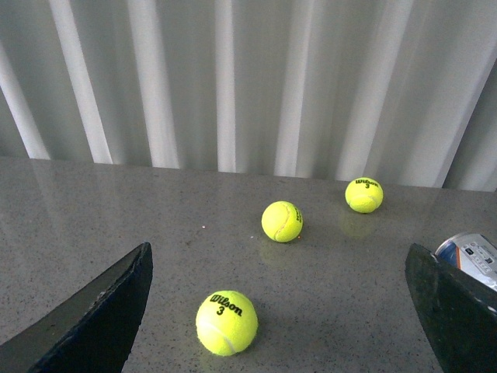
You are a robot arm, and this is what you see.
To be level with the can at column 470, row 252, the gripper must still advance 18.8 cm.
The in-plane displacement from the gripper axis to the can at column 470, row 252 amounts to 24.3 cm right and 16.4 cm down.
